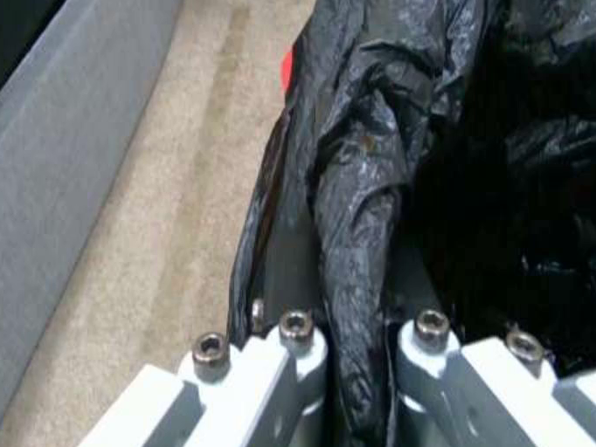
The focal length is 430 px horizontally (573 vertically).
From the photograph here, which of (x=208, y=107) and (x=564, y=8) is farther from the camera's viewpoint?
(x=208, y=107)

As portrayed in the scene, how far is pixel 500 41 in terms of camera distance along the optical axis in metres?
0.144

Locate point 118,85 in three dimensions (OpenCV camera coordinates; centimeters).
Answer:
(-29.6, -17.0, 70.7)

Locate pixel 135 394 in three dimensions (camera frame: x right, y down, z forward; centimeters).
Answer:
(-3.0, 2.4, 7.9)

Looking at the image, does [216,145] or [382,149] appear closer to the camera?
[382,149]

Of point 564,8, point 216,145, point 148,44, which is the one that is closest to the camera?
point 564,8

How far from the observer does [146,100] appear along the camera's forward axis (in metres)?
0.786

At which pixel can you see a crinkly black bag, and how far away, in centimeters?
(489,130), 16.4 centimeters

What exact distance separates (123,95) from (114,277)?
253 millimetres

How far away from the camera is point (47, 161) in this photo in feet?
1.820

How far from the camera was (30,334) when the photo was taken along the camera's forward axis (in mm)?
529

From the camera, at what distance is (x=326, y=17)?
5.26 inches

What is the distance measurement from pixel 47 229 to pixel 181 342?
213 mm

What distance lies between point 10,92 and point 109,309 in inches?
9.29

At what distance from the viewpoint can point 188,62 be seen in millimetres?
853

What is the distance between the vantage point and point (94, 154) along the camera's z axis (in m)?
0.645

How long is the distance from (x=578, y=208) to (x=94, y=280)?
58.3 centimetres

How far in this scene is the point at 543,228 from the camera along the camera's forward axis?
0.603 feet
